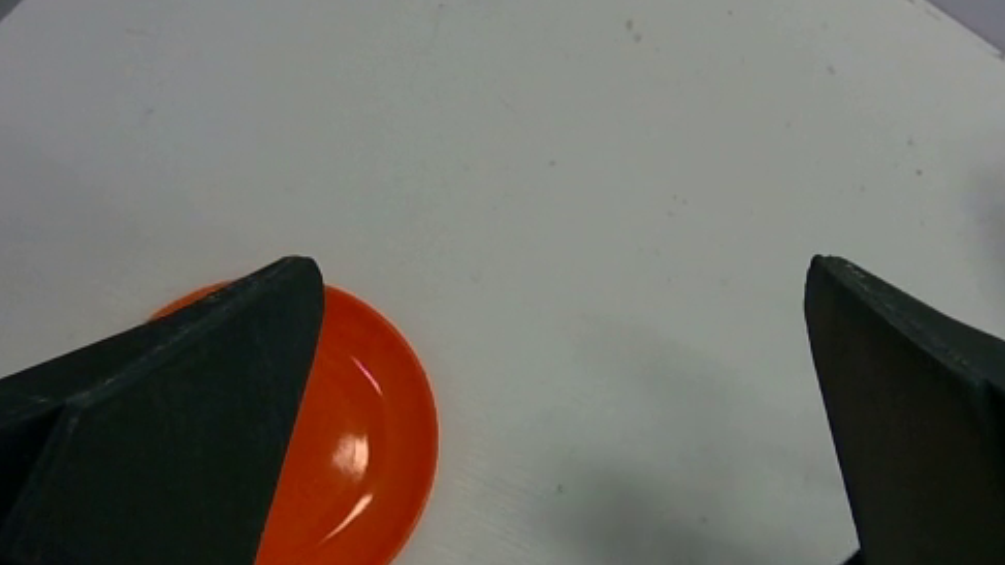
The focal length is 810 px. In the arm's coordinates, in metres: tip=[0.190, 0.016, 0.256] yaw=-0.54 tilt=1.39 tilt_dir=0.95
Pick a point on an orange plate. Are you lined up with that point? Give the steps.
Orange plate: pixel (360, 464)
Spot straight below the gripper: (344, 475)
Offset right in the image ~ 0.007 m
Offset up in the image ~ 0.005 m
Image right, in the arm's axes = (cos(yaw), sin(yaw)) = (cos(-0.54), sin(-0.54)) = (0.858, -0.514)
Image up, in the arm's axes = (-sin(yaw), cos(yaw)) = (0.514, 0.858)
Move = offset right * image right + offset up * image up = 0.007 * (0.858, -0.514) + 0.005 * (0.514, 0.858) = (0.009, 0.001) m
New position = tip + move = (0.190, 0.016) + (0.009, 0.001) = (0.199, 0.017) m
Length of the move = sqrt(0.009**2 + 0.001**2) = 0.009 m
Lined up (within 0.02 m)? 0.009 < 0.02, so yes
